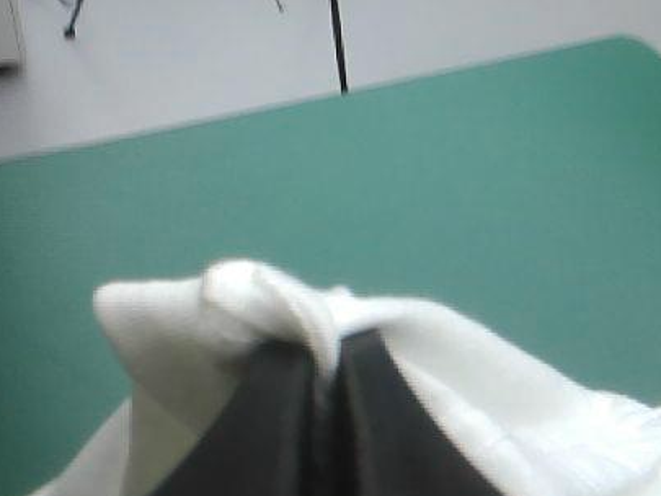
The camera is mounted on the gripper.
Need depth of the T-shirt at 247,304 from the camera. 110 mm.
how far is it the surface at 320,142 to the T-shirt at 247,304 728 mm.
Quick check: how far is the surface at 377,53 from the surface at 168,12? 613 mm.
